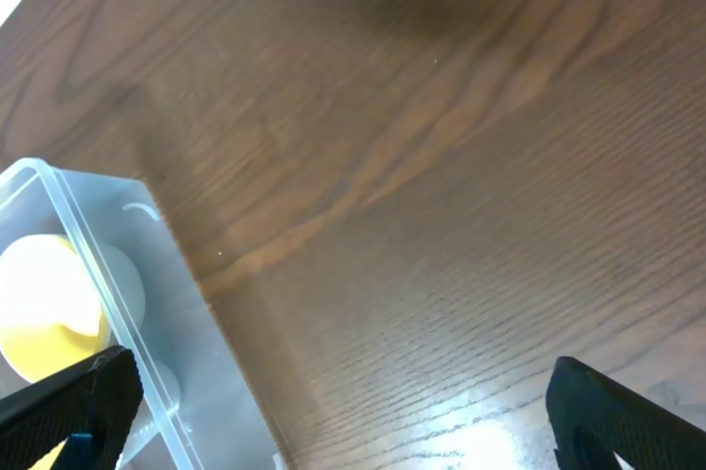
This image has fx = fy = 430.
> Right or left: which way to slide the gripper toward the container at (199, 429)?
left
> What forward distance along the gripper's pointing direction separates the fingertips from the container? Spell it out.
one hundred eighty-seven millimetres
